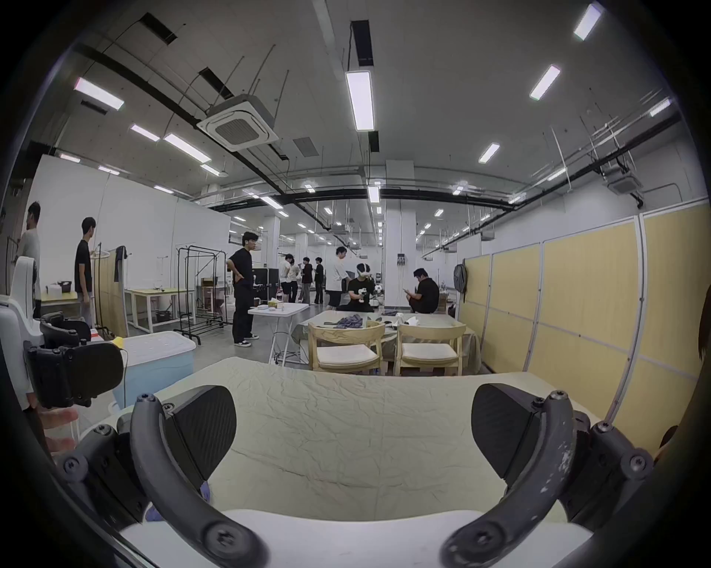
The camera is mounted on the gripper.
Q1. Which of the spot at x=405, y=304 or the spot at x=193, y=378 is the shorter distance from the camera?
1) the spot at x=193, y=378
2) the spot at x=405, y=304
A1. 1

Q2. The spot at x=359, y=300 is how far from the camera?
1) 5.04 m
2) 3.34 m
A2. 2

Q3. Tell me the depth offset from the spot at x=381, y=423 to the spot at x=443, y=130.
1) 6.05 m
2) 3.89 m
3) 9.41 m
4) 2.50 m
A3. 2

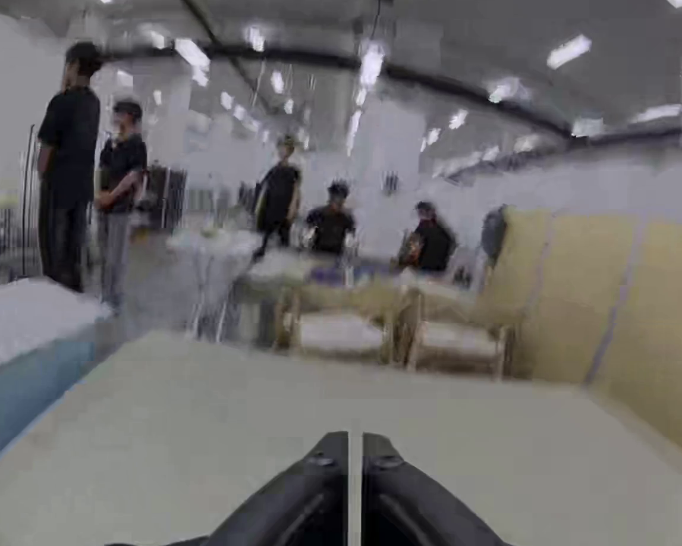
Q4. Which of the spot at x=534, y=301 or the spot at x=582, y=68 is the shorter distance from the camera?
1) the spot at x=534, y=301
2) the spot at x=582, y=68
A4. 1

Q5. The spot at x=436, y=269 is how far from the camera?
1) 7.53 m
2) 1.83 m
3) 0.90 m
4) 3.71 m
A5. 4

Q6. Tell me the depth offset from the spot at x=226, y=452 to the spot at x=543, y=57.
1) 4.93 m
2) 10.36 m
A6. 1

